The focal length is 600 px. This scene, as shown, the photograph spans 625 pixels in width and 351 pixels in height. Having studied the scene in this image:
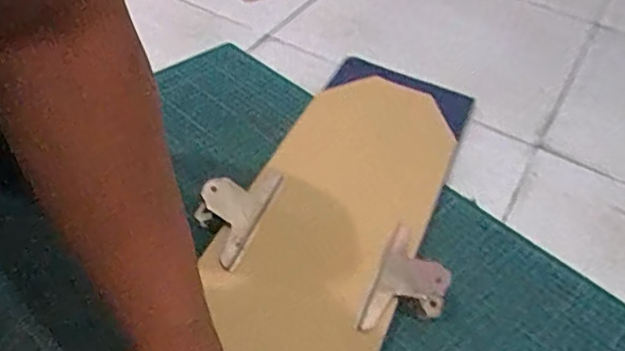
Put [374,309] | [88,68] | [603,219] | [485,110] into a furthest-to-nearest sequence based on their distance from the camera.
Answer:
[485,110] > [603,219] > [374,309] > [88,68]

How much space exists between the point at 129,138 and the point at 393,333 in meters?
0.32

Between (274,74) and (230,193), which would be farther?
(274,74)

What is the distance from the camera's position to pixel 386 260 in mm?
583

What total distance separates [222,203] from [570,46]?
2.110 feet

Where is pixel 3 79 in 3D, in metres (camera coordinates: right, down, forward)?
(-0.178, -0.056, 0.330)

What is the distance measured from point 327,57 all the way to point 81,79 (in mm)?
579

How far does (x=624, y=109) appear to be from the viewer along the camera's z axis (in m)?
1.09

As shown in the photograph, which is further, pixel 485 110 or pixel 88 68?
pixel 485 110

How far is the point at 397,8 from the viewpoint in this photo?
1086mm

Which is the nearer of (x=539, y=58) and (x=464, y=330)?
(x=464, y=330)

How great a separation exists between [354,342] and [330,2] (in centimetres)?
67.2

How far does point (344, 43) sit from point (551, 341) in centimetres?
55.5

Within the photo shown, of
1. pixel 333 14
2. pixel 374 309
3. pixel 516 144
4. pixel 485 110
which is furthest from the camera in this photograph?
pixel 333 14

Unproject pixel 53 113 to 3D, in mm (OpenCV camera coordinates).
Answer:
(-149, -36, 332)

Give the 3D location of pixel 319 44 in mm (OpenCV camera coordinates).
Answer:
(8, -196, 921)

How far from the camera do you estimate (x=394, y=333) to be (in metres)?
0.55

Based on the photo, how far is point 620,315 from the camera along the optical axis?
1.980ft

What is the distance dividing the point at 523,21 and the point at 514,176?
0.41 m

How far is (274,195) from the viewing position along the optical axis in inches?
24.87

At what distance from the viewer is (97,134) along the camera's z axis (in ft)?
1.09

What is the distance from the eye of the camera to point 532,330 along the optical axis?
0.58 meters

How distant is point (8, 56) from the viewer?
1.073 ft
